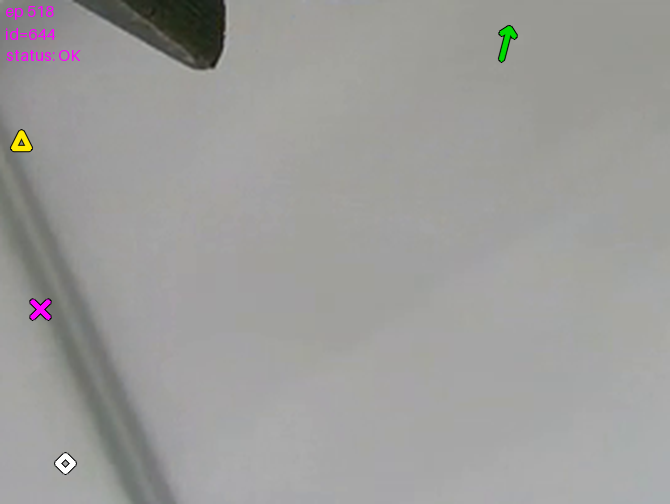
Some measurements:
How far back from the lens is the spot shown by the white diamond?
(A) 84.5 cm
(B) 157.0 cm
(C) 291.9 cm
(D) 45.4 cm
A
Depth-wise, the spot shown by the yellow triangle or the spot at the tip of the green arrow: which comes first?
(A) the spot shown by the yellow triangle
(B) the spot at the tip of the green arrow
B
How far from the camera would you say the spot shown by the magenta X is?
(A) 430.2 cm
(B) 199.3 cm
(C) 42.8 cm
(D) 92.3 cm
D
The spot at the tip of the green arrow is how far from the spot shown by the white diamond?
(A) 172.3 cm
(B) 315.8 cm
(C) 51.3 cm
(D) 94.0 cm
C
